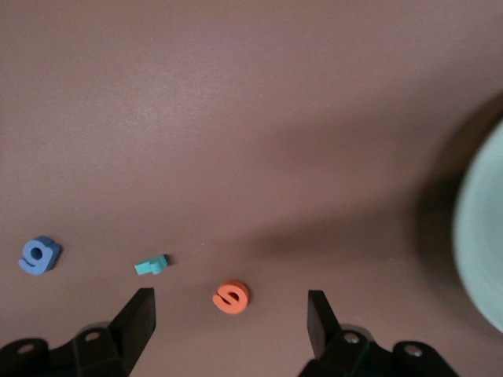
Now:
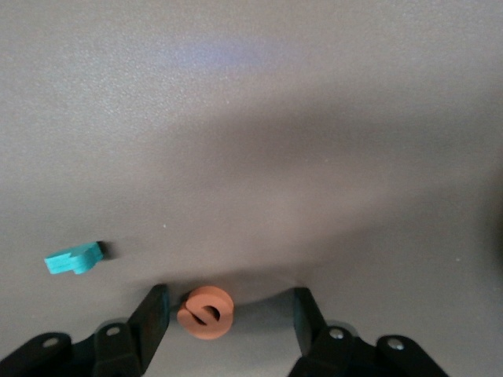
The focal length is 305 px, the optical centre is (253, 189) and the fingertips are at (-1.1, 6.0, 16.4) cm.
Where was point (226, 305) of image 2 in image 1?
[242, 292]
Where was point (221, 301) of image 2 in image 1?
[239, 289]
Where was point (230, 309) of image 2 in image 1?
[245, 294]
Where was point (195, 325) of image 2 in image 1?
[223, 304]
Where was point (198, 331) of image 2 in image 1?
[225, 308]
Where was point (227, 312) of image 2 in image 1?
[243, 296]
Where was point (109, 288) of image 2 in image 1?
[172, 282]
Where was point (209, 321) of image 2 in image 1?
[232, 302]
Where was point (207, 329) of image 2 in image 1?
[231, 307]
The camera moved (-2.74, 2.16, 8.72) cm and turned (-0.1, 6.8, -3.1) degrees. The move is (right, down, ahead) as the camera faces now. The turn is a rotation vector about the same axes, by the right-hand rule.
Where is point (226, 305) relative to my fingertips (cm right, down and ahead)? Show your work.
In image 1: (242, 292)
Lens distortion: small
Corrected for the turn = (242, 292) rotated by (0.1, -6.8, 3.1) degrees = (200, 291)
Shift in x = 200 - 226 = -26 px
Pixels from centre = 200 - 253 = -53 px
Depth = (focal length * move right - pixels from centre * move ahead) / shift = (305 * (-2.74) - (-53) * 8.72) / (-26) = (-835.7 - (-462.16)) / (-26) = -373.54 / (-26) = 14.4 cm
Right of the camera = (x - centre x) * depth / focal length = (226 - 253) * 14.4 / 305 = -1.3 cm
Down from the camera = (y - centre y) * depth / focal length = (305 - 189) * 14.4 / 305 = 5.5 cm
Offset = (right, down, depth) - fingertips = (-1.3, 5.5, 14.4) - (-1.1, 6.0, 16.4) = (-0.2, -0.5, -2.0) cm
Between the fingers? yes
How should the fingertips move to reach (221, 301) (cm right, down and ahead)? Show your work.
In image 1: (239, 289)
Lens distortion: small
Corrected for the turn = (239, 289) rotated by (0.1, -6.8, 3.1) degrees = (197, 288)
Shift in x = 197 - 221 = -24 px
Pixels from centre = 197 - 253 = -56 px
Depth = (focal length * move right - pixels from centre * move ahead) / shift = (305 * (-2.74) - (-56) * 8.72) / (-24) = (-835.7 - (-488.32)) / (-24) = -347.38 / (-24) = 14.5 cm
Right of the camera = (x - centre x) * depth / focal length = (221 - 253) * 14.5 / 305 = -1.5 cm
Down from the camera = (y - centre y) * depth / focal length = (301 - 189) * 14.5 / 305 = 5.3 cm
Offset = (right, down, depth) - fingertips = (-1.5, 5.3, 14.5) - (-1.1, 6.0, 16.4) = (-0.4, -0.7, -1.9) cm
Between the fingers? yes
